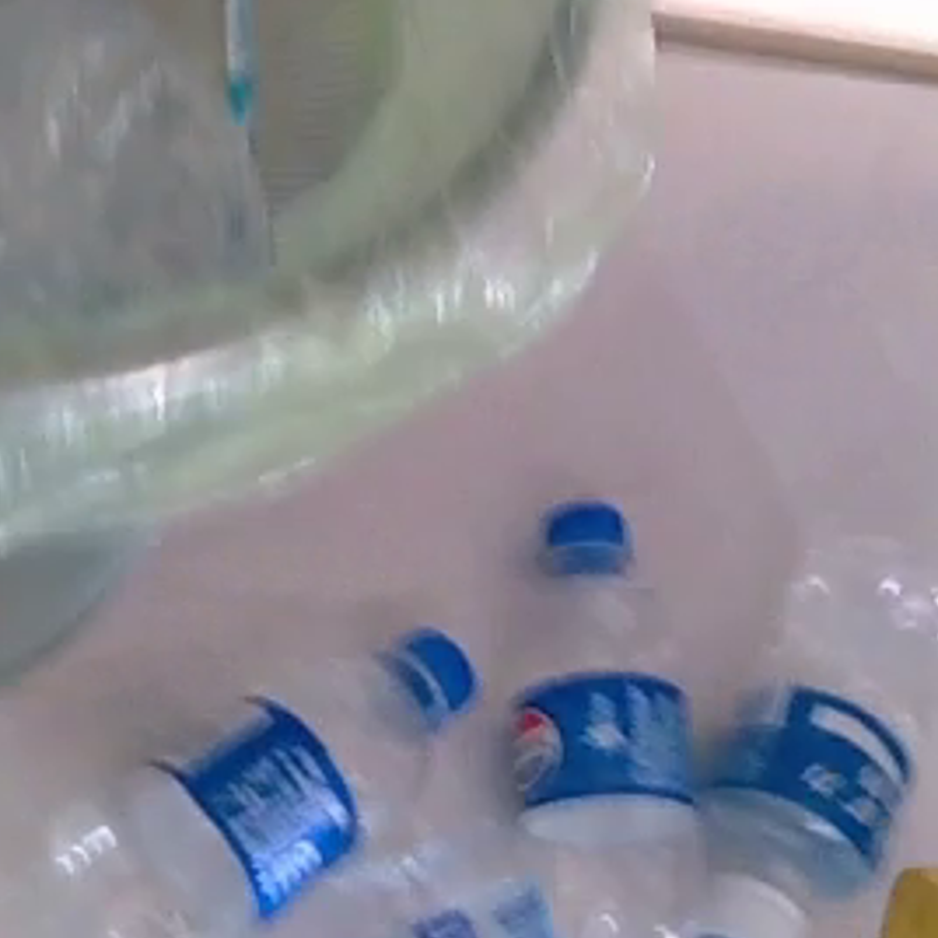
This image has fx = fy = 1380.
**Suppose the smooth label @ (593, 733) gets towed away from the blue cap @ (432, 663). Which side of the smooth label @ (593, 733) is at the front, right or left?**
right

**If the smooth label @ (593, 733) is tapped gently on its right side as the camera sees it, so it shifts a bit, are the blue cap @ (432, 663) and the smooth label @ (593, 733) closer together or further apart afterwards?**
closer together

